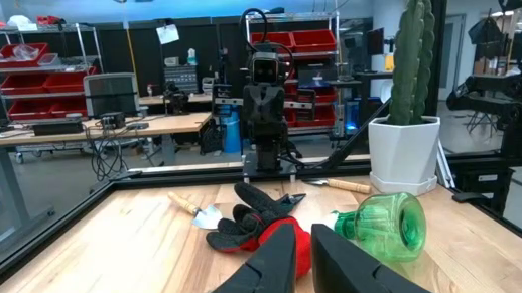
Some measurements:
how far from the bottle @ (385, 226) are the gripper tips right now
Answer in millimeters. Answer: 316
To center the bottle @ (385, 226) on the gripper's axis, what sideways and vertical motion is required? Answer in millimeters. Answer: 124 right, then 128 down
